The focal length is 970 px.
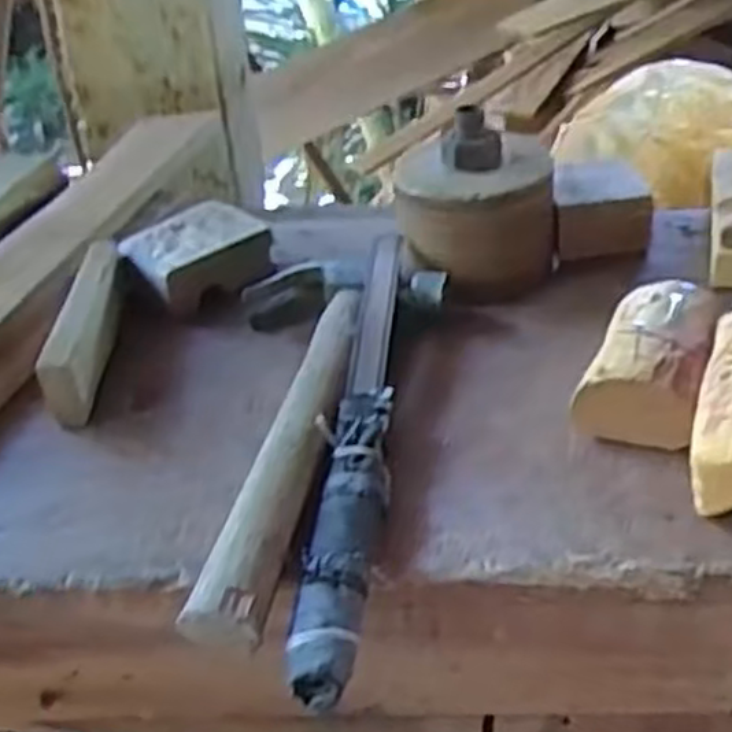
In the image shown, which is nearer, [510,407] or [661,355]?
[661,355]

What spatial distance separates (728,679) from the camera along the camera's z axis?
1.482 ft

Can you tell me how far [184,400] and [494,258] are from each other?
0.206m

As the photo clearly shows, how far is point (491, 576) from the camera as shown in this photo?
0.422 metres

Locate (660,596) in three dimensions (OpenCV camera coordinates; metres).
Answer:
(0.129, 0.101, 0.421)

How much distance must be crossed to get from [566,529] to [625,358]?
0.292 ft

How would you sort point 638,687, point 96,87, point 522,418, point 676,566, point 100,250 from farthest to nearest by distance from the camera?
point 96,87 > point 100,250 > point 522,418 > point 638,687 > point 676,566

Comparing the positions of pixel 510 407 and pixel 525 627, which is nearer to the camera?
pixel 525 627

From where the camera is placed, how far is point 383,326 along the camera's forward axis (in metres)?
0.540

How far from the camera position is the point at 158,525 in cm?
45.5

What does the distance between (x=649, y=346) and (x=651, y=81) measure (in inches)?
19.18

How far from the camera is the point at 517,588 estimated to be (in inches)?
16.59

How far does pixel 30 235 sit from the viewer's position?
2.076 feet

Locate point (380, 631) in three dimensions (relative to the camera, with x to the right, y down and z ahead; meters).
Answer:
(0.007, 0.122, 0.444)

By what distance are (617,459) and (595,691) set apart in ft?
0.368

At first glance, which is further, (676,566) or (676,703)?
(676,703)

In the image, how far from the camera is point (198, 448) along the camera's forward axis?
0.501 m

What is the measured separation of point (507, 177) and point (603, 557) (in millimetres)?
250

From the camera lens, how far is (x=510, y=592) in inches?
16.67

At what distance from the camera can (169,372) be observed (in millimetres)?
574

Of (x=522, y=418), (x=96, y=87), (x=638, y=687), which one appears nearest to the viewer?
(x=638, y=687)

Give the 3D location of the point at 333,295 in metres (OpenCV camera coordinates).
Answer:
(-0.019, -0.042, 0.585)

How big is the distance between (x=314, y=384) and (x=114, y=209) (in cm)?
28.6
